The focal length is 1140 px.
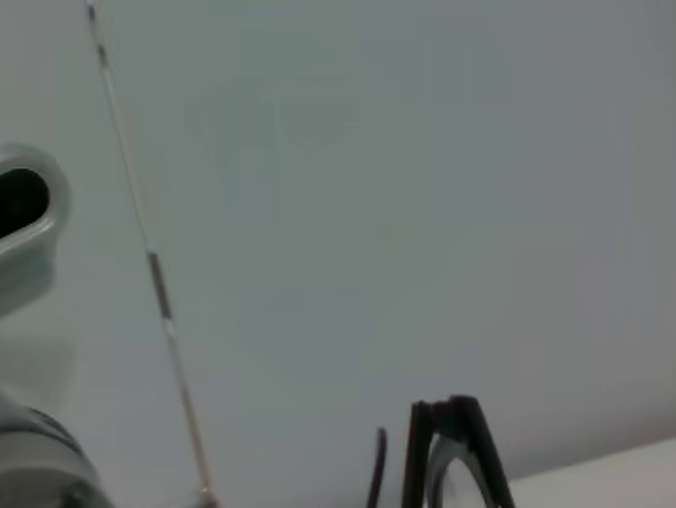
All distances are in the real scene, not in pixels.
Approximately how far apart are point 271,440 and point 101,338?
0.446 ft

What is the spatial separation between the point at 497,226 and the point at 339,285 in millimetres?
114

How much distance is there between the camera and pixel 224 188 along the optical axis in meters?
0.730

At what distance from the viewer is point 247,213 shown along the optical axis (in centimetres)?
73.8

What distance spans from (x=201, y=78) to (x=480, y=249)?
8.72 inches

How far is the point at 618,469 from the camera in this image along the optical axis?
81.4 centimetres

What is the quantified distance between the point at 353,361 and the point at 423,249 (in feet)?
0.291

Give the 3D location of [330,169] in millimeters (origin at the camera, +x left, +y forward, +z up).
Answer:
(5, 744, 55)

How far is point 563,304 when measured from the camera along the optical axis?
80.5 centimetres

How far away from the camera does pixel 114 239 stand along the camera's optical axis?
721mm

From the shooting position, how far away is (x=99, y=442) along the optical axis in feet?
2.457

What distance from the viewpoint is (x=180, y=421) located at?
2.492 feet

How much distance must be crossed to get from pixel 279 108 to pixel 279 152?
1.11 inches

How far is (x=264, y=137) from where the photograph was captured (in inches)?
28.68

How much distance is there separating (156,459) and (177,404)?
0.040m

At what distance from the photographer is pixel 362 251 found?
0.763 m

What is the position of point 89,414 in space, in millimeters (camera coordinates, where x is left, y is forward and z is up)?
(161, 743, -104)

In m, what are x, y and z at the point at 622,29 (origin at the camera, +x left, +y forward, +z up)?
(-0.186, 0.769, 0.148)
